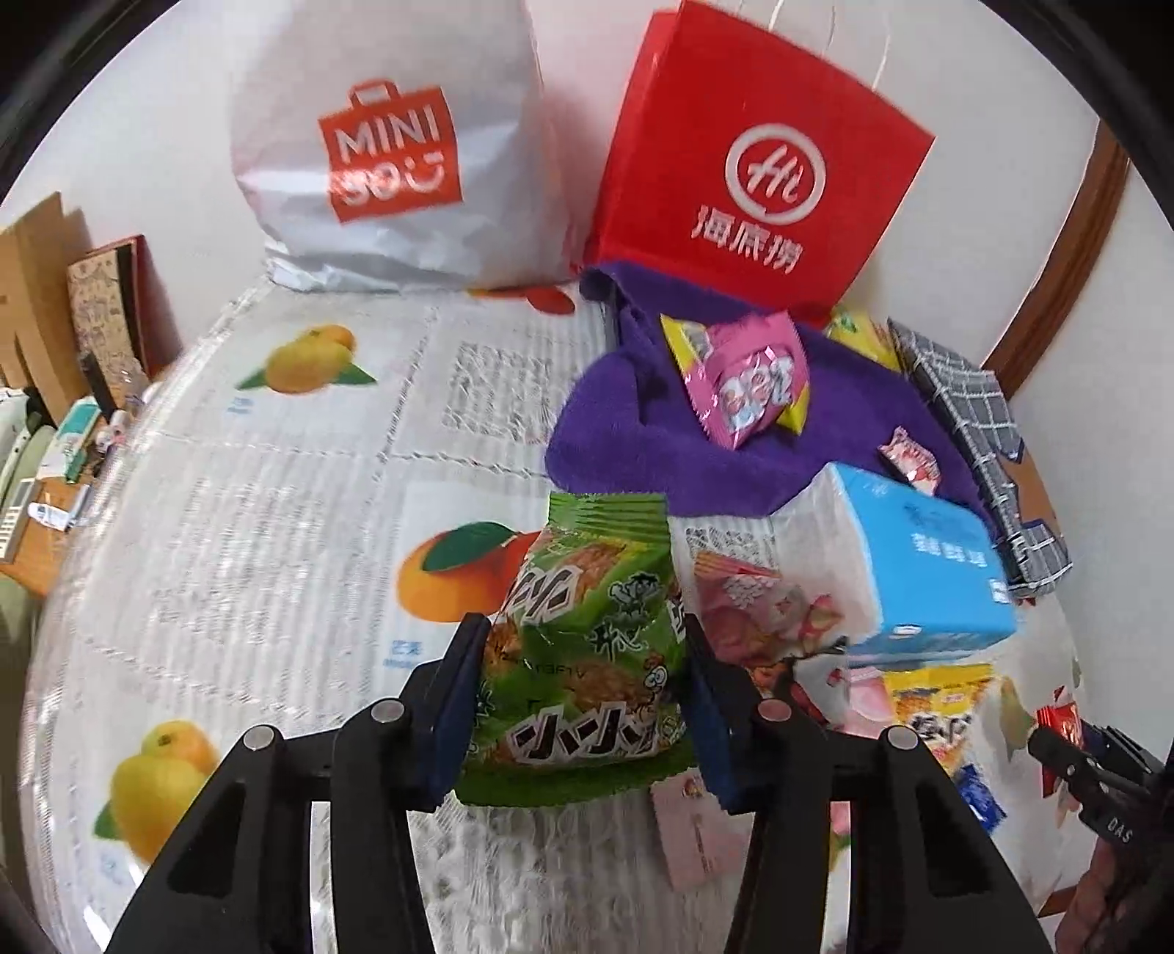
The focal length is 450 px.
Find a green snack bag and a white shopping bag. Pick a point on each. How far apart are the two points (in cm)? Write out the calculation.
Green snack bag: pixel (588, 645), depth ≈ 9.1 cm
White shopping bag: pixel (388, 147), depth ≈ 19.3 cm
Gap in the image plane ≈ 28.1 cm
Depth gap = 19.3 - 9.1 = 10.2 cm
Distance = sqrt(gap in the image plane^2 + depth gap^2) = sqrt(28.1^2 + 10.2^2) = 29.9 cm
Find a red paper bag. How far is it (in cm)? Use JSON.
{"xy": [756, 169], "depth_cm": 24.8}
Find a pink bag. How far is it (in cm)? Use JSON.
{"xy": [748, 381], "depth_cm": 23.7}
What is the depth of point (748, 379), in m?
0.237
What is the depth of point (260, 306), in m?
0.247
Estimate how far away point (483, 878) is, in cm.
10.7
